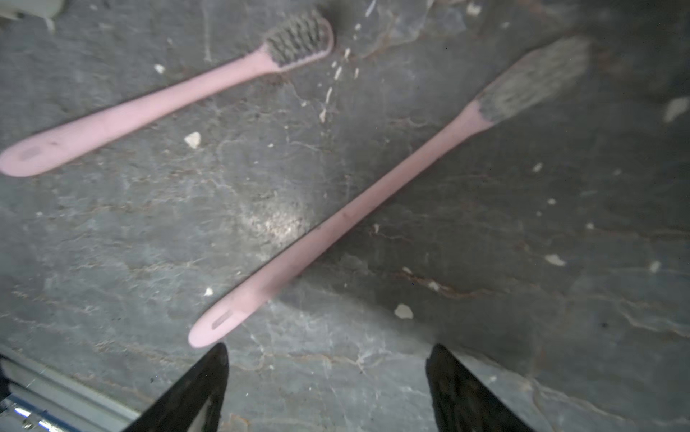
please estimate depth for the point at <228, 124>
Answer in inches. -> 3.8 in
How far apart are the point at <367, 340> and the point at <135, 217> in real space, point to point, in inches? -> 5.0 in
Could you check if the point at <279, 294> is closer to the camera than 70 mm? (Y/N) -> N
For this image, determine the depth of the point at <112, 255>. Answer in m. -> 0.136 m
